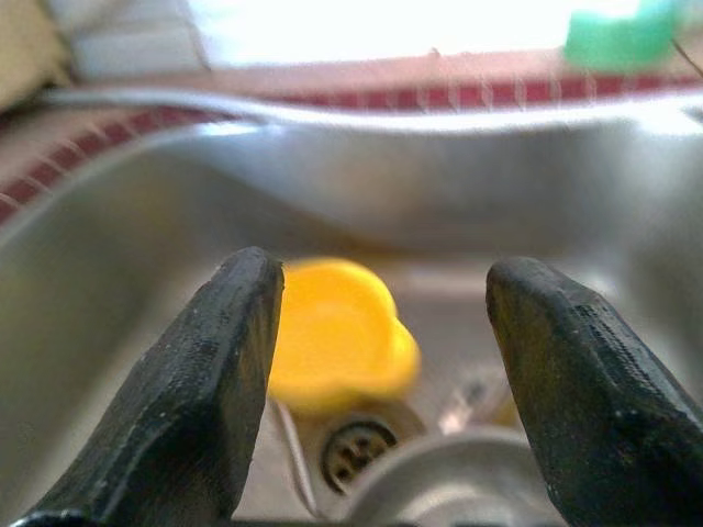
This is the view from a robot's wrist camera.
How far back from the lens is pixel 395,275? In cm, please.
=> Close to 34.5 cm.
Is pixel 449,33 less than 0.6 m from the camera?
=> Yes.
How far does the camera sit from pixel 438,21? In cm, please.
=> Depth: 31.7 cm.
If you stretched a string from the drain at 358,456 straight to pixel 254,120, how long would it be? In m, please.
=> Just about 0.230 m.
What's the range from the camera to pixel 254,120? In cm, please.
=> The camera is 29.8 cm from pixel 254,120.
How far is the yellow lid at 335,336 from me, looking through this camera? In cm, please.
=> 27.5 cm, roughly.
